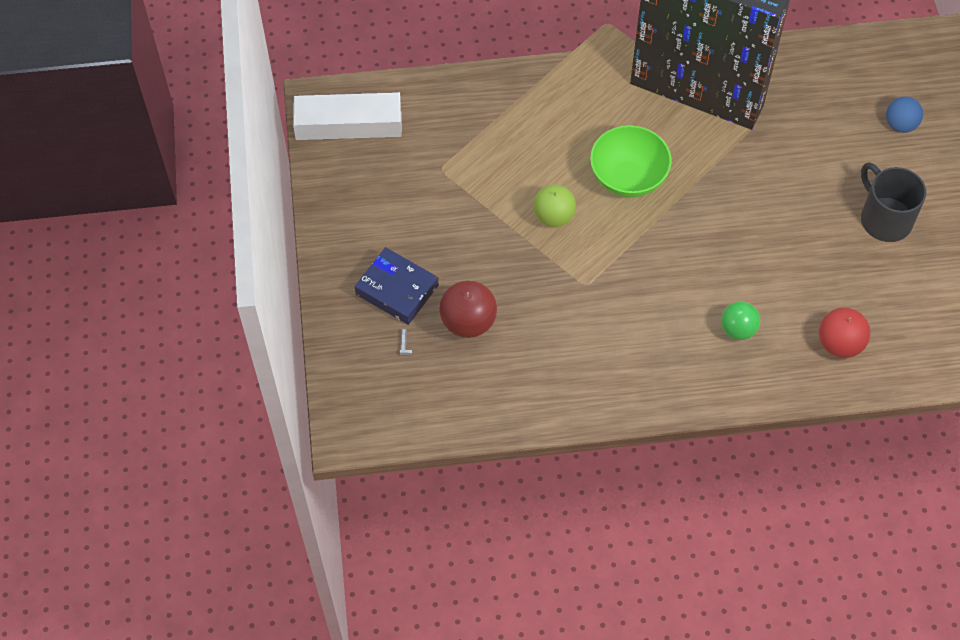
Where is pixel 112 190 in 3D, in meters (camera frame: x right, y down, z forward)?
(-0.796, -0.281, 3.572)

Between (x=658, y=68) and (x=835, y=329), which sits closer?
(x=835, y=329)

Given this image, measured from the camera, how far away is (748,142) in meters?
2.591

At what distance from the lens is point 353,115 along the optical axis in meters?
2.567

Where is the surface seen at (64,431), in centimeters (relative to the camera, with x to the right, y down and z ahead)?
(-85.6, 23.0, 339.7)

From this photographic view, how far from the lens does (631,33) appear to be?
12.705ft

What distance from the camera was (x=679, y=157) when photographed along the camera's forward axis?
257.8 cm

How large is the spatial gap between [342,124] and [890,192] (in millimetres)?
850

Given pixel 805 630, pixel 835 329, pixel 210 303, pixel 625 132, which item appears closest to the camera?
pixel 835 329

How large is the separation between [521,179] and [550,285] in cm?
19.3

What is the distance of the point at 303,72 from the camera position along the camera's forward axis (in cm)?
382.4

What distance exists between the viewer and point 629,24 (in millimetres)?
3885

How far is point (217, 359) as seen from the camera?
11.396ft

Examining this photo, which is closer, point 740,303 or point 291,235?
point 740,303

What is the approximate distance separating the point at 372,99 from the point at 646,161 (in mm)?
439

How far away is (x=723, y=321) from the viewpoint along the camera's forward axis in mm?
2399

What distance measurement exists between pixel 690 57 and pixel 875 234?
389 millimetres
